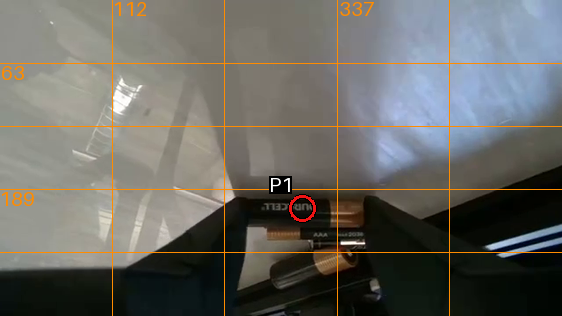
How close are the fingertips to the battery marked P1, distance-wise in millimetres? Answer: 4
